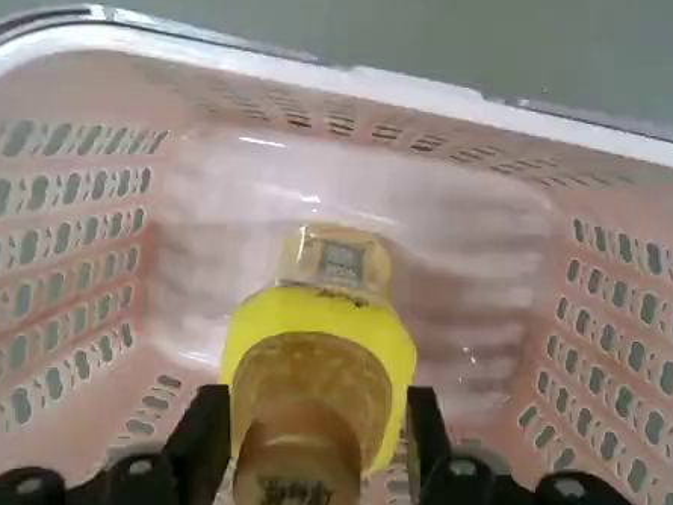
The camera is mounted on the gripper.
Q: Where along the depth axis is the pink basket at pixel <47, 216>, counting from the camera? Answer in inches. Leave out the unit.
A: 9.3
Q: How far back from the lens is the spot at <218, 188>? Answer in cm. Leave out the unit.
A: 33.8
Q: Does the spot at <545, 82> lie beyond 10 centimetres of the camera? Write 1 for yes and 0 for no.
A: 1
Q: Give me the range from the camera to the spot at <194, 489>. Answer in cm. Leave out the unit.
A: 12.0
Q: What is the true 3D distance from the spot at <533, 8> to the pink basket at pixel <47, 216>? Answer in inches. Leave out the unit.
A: 10.8
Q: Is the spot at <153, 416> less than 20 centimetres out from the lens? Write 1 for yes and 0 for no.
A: 0
